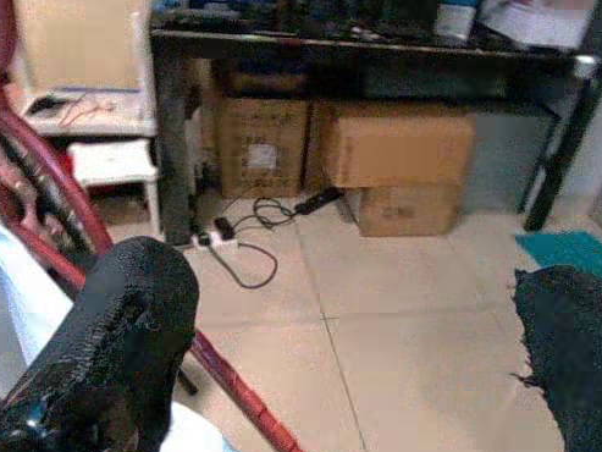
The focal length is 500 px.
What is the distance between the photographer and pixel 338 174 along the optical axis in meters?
1.449

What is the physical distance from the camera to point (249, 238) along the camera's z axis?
5.006 ft

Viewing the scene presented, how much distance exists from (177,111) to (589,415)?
135.3 centimetres

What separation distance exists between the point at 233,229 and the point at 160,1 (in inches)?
25.81

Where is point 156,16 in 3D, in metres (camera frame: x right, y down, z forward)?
(-0.365, -0.532, 1.263)

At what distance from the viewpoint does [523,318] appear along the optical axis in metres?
0.102

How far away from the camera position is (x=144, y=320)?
0.074 meters

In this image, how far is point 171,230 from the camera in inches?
58.35

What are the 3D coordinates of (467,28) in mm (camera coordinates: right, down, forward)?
(465, -551, 1356)

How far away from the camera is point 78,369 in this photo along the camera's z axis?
64 millimetres

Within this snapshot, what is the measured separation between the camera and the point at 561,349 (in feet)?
0.272

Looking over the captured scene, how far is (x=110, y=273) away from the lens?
0.083m

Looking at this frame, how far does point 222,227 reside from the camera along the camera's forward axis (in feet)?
4.899

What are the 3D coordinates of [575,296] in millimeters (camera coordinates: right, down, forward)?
(47, 12, 82)

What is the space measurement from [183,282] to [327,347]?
3.768 feet
